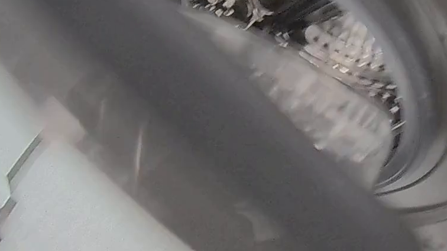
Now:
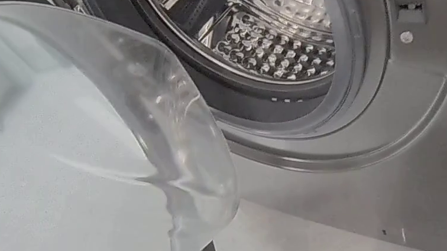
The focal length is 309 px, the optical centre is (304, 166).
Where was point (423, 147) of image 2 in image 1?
out of view
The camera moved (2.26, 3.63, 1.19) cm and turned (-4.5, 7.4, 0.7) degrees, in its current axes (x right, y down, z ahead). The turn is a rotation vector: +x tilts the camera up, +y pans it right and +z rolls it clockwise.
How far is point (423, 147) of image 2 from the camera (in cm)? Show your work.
Match in image 1: out of view, so can't triangulate
Depth by eye ~ 27.4 cm
